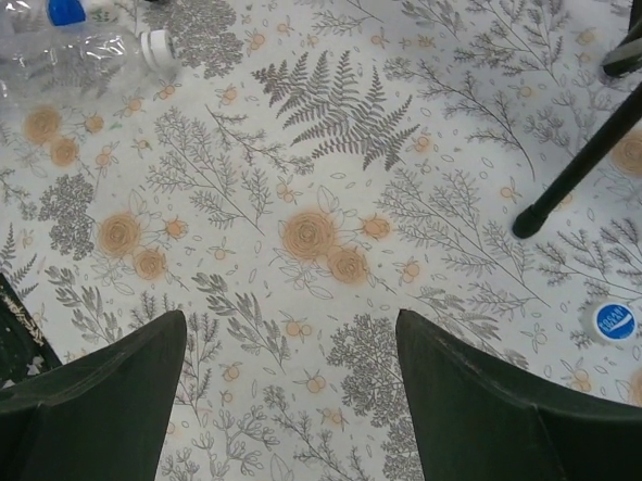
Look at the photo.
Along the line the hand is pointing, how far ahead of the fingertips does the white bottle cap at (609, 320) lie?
8.2 cm
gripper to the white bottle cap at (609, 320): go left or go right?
Right
